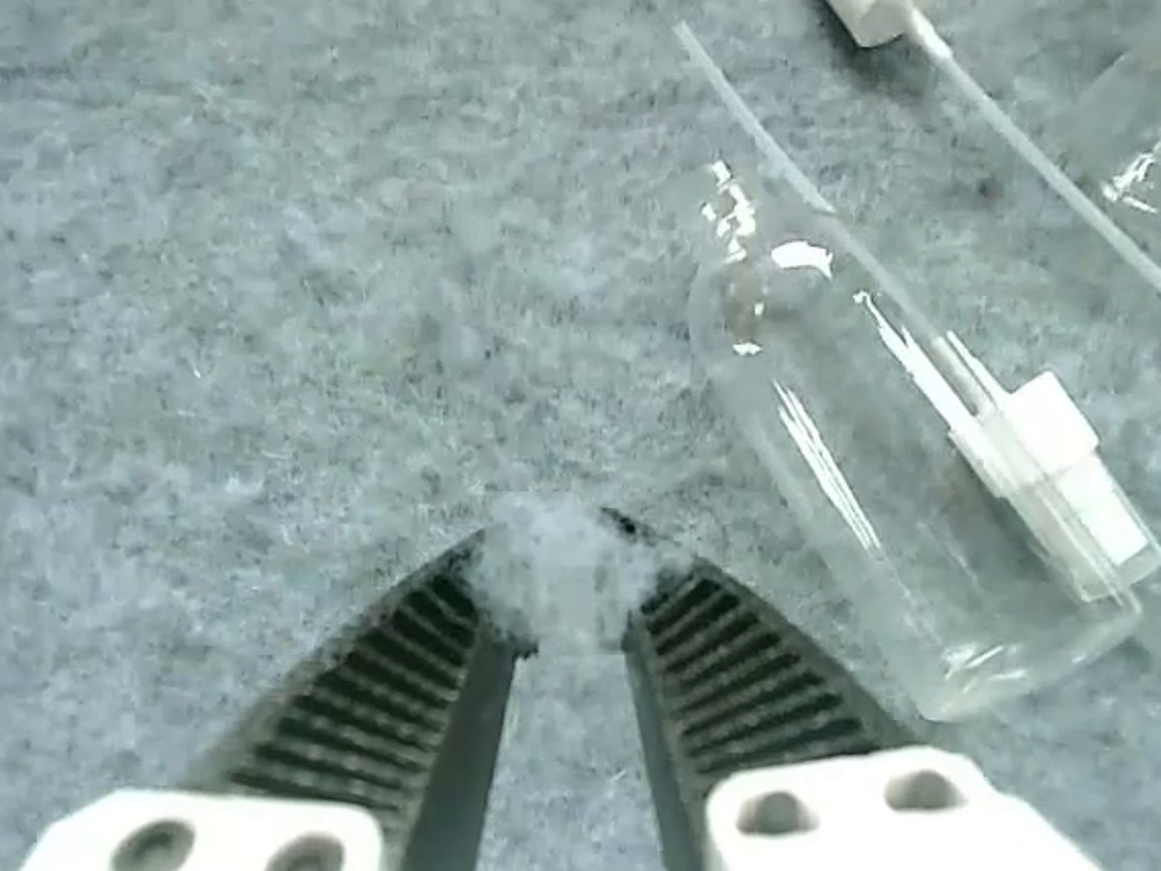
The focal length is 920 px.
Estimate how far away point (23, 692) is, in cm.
18.2
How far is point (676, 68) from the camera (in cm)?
22.5
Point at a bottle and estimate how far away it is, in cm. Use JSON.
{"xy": [984, 596], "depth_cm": 18.6}
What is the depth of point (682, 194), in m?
0.214
